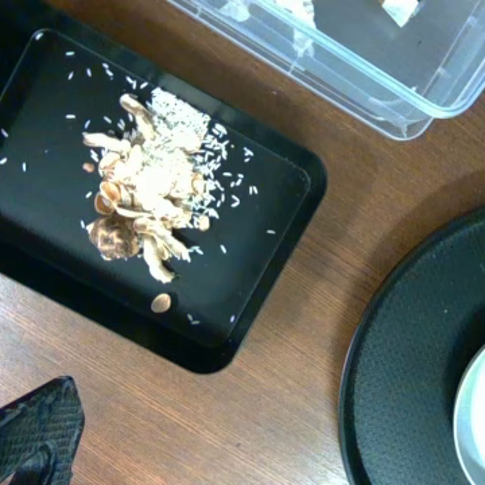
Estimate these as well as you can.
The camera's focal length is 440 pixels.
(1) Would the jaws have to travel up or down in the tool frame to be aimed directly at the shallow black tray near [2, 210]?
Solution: Down.
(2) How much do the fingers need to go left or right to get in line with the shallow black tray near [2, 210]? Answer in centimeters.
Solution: Left 24.2cm.
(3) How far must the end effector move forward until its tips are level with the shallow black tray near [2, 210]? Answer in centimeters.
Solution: 25.9cm.
